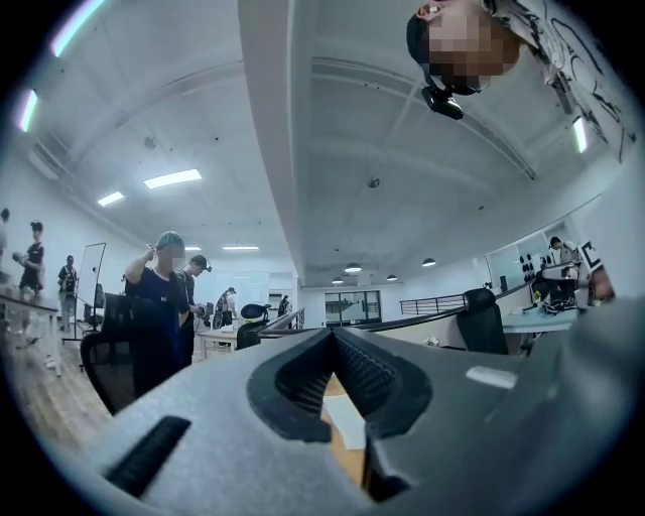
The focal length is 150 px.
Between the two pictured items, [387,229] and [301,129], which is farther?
[387,229]

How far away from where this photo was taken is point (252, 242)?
5.343 meters

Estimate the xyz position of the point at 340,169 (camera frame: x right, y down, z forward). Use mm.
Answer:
(243, -1642, 2711)

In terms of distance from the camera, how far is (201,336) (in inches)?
56.78

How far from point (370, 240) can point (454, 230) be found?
10.846 ft

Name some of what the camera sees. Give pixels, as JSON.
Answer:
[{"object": "shirt", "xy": [349, 421]}]

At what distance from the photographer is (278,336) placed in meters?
0.767

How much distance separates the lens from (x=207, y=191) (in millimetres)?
2924

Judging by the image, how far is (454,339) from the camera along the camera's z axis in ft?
2.873

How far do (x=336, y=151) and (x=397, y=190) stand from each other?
5.853 ft

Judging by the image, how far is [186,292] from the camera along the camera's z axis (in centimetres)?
129.6

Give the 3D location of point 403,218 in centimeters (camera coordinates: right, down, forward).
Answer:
(230.7, -111.2, 427.9)

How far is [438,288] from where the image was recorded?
5.555m

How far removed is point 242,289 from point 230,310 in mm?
1598

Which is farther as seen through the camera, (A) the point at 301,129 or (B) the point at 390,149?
(B) the point at 390,149

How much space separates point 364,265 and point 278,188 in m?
6.878

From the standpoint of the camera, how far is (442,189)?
10.194 feet

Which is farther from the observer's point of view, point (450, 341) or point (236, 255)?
point (236, 255)
